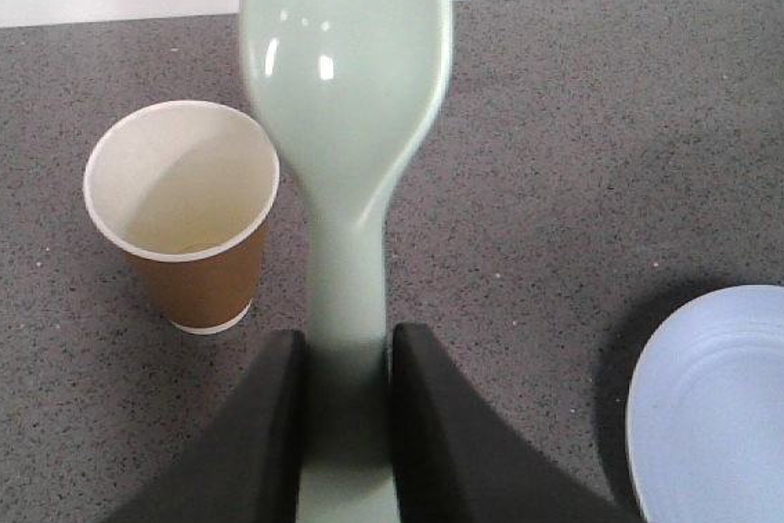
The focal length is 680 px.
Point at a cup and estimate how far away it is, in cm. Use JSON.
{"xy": [185, 217], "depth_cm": 39.6}
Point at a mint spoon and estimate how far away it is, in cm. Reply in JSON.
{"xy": [344, 65], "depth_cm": 11.8}
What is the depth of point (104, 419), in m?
0.37
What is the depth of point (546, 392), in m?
0.41
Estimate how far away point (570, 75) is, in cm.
55.0
